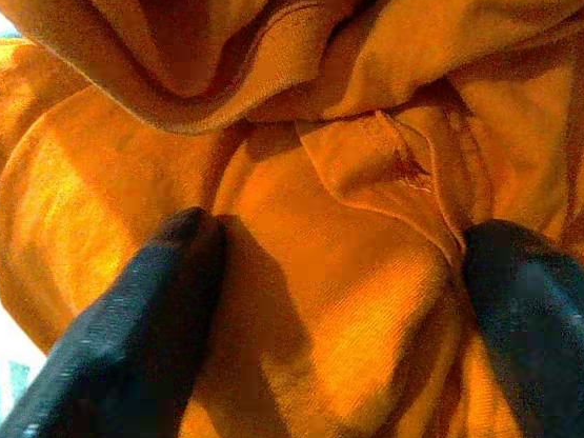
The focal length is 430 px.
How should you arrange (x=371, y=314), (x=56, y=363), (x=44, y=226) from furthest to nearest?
(x=44, y=226) > (x=371, y=314) > (x=56, y=363)

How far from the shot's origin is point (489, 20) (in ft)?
0.234

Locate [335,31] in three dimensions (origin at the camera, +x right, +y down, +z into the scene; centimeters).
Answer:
(0.9, -4.1, 9.4)

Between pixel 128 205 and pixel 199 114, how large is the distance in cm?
3.3

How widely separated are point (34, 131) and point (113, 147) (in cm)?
2.4

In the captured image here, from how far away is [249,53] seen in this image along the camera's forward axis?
0.290 feet

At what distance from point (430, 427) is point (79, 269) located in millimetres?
87

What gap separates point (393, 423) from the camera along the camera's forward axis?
0.277ft

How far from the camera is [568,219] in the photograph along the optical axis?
0.093 meters

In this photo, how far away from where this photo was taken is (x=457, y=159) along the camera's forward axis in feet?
0.309

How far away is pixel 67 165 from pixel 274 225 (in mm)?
55

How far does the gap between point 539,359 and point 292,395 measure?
1.73 inches

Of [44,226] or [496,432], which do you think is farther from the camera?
[44,226]

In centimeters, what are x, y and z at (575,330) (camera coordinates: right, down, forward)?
(4.1, 1.6, 6.0)

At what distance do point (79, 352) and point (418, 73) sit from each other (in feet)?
0.243

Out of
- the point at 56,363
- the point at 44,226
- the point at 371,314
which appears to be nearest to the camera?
the point at 56,363

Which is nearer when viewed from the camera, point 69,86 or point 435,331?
point 435,331

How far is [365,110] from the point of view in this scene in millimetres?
91

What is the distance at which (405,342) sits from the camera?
0.256ft

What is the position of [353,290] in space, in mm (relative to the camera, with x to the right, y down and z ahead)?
(12, 14, 84)

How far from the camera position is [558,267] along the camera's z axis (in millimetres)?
70

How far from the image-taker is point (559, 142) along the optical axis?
0.280 feet

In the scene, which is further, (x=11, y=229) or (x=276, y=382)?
(x=11, y=229)
